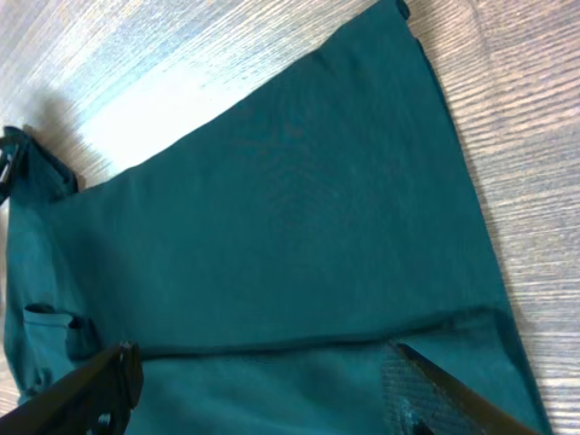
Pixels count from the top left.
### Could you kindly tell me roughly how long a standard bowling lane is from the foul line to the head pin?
It is 60 feet long, or about 18.3 metres.

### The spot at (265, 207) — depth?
281 mm

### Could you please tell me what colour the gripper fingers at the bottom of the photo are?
Black

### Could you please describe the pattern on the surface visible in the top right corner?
It has a streaky wood-grain pattern of lighter and darker lines.

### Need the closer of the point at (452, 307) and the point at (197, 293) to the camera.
The point at (452, 307)

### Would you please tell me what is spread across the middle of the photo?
A piece of fabric

